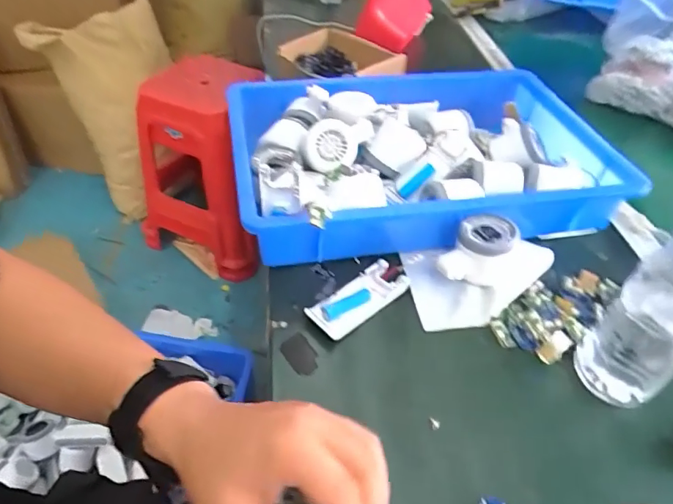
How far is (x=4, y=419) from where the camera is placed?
924 mm

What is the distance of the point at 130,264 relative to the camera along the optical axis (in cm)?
149.3

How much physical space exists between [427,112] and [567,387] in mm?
392

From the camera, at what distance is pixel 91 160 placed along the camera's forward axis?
156.4 cm

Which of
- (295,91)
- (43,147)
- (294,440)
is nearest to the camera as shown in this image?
(294,440)

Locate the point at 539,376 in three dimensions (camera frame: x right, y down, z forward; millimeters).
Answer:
(180, 110, 427)

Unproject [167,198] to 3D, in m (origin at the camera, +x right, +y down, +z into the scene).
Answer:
(-0.468, -0.149, 1.335)

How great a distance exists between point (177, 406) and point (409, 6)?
0.895m

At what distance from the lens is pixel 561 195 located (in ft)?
1.598

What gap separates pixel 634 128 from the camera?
0.797m

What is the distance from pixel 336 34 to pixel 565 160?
0.443 meters

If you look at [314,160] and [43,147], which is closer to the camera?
[314,160]

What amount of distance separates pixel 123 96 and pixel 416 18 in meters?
0.850

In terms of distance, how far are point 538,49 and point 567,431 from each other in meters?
0.916

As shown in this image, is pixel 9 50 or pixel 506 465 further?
pixel 9 50

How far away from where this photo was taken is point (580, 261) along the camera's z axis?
54.1 centimetres

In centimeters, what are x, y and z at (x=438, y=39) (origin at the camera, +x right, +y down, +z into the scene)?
(20.7, -43.5, 98.5)

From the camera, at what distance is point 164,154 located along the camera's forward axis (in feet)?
4.577

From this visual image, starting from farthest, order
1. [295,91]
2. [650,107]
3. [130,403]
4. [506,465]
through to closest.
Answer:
[650,107], [295,91], [506,465], [130,403]

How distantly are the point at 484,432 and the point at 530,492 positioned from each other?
51mm

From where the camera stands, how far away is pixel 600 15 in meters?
0.920

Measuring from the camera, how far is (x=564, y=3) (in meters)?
0.973

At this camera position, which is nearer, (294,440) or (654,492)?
(294,440)
